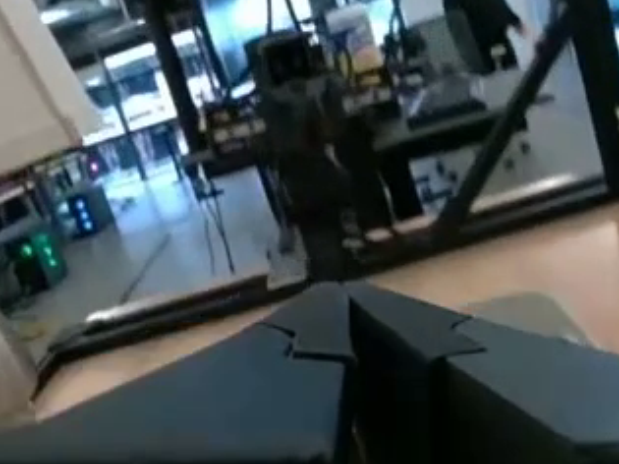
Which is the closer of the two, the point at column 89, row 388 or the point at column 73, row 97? the point at column 73, row 97
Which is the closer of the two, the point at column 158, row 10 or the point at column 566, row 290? the point at column 566, row 290
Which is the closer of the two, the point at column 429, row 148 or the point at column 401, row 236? the point at column 401, row 236
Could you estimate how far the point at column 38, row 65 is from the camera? 13.3 inches
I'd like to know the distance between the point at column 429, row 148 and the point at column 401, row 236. 19.4 inches
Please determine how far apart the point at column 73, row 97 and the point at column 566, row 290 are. 17.8 inches
